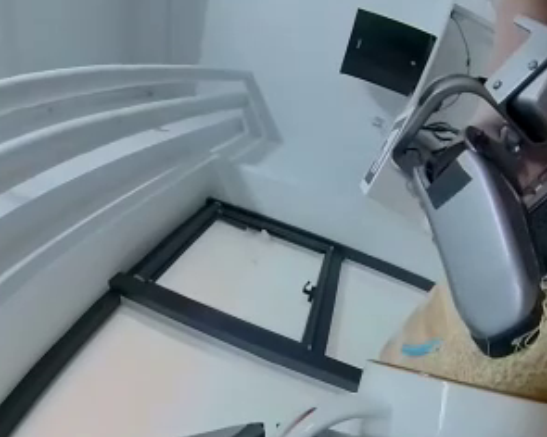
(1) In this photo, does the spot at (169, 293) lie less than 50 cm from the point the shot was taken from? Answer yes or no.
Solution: No
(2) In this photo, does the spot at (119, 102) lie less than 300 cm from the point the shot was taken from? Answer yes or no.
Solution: Yes
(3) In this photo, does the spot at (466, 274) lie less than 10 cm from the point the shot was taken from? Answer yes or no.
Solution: Yes
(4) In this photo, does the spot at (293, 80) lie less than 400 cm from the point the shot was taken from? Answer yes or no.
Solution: Yes
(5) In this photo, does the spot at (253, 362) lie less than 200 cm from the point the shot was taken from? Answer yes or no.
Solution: Yes
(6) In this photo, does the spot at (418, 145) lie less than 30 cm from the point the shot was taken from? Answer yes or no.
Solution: Yes
